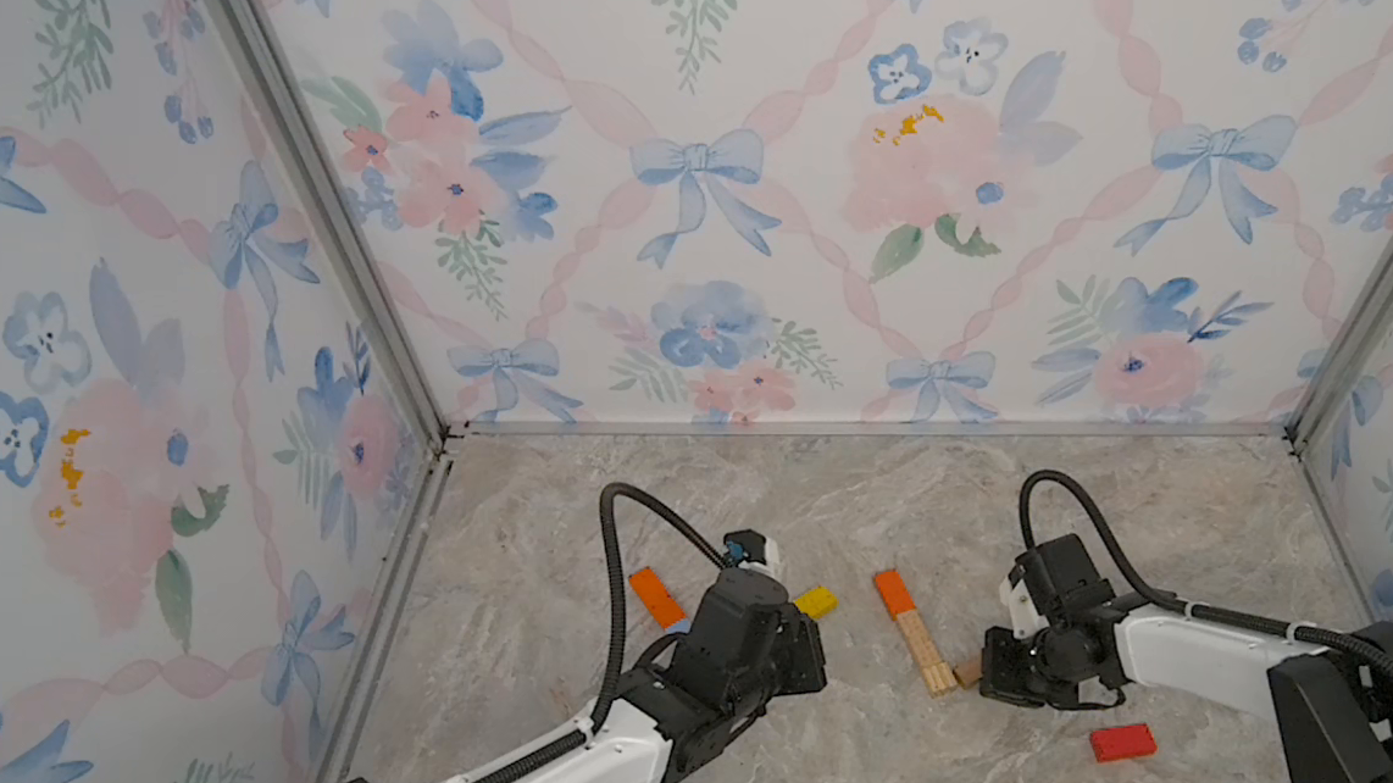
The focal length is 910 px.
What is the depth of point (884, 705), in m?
0.979
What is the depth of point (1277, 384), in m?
1.223
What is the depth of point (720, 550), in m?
0.771
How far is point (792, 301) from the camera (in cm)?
112.5
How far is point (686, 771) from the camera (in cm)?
64.3
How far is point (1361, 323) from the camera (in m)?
1.107
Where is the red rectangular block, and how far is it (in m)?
(1125, 742), 0.949 m
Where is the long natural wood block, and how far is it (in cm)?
(930, 659), 100.3 cm
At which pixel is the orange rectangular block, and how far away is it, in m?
(898, 598), 1.059 m
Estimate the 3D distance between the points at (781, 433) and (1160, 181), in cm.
54.9
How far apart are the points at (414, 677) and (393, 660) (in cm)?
4.8
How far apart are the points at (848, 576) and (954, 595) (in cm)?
12.7
